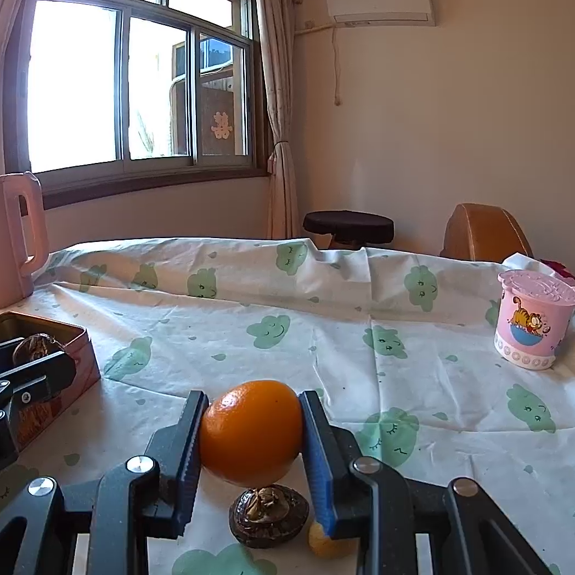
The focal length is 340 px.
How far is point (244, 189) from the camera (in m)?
2.120
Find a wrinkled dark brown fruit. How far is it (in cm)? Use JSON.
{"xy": [265, 518], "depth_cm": 14.1}
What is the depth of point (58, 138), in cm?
112.2
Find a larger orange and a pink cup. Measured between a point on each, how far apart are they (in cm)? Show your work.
Larger orange: pixel (250, 431), depth ≈ 9.4 cm
Pink cup: pixel (536, 309), depth ≈ 23.9 cm
Difference across the image ≈ 28.1 cm
Depth difference = 23.9 - 9.4 = 14.5 cm
Total distance = √(difference across the image² + depth difference²) = √(28.1² + 14.5²) = 31.6 cm
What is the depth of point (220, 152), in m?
2.037
